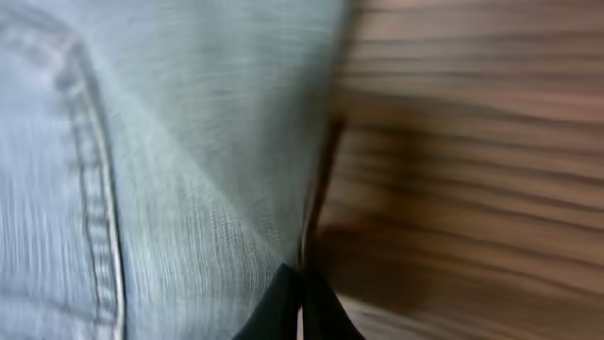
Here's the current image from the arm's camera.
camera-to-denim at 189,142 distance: 11.1 cm
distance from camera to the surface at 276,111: 10.0 cm
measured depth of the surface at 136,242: 12.4 cm
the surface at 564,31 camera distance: 7.6 cm
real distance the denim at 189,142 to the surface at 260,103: 3.1 cm
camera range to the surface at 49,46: 12.2 cm
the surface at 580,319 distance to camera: 8.5 cm
